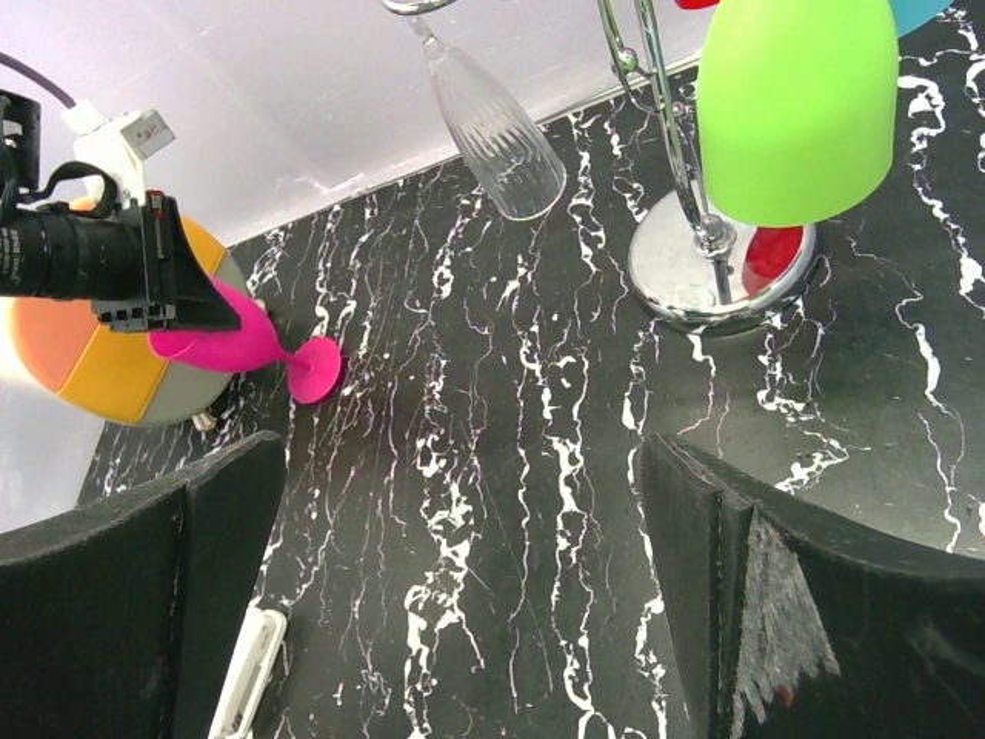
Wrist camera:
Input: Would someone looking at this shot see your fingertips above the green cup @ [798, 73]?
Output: no
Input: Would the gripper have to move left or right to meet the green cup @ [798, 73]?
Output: right
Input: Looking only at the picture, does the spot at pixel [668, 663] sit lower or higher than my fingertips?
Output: lower
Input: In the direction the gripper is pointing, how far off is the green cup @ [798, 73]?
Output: 14.6 cm
